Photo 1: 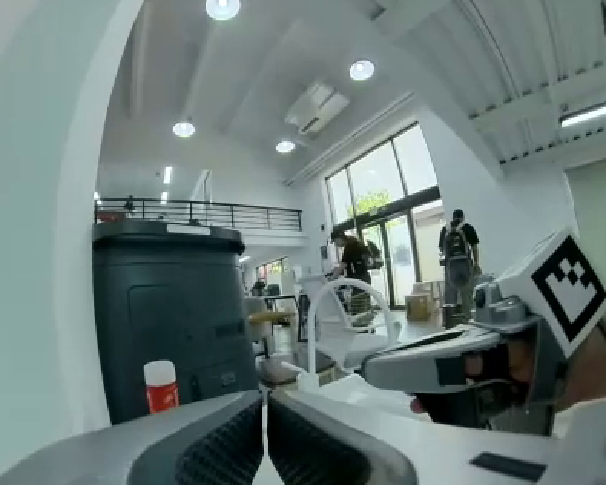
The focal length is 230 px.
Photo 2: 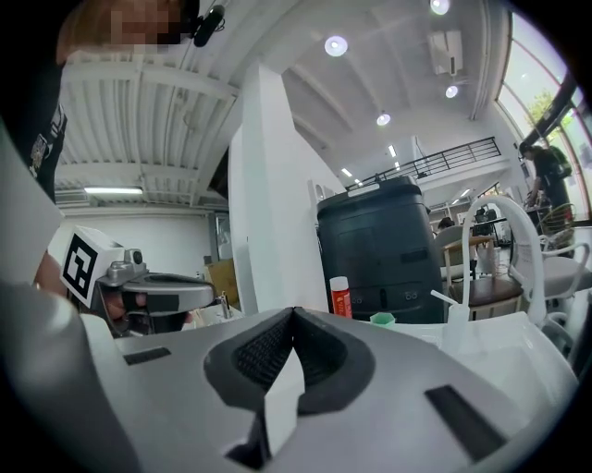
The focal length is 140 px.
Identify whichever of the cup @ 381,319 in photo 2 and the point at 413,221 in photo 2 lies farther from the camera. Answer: The point at 413,221 in photo 2
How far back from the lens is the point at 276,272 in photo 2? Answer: Approximately 0.467 m
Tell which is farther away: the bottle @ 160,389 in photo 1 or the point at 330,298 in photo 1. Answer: The point at 330,298 in photo 1
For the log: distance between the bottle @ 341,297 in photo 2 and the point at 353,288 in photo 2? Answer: Approximately 0.200 m
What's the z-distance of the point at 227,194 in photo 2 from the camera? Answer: Approximately 2.621 m
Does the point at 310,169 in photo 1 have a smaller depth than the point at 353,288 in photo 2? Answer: No
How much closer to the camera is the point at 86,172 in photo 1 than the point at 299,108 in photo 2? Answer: 2.931 m
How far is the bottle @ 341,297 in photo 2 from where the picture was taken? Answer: Approximately 0.414 m
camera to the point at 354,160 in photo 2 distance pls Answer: Approximately 5.273 m
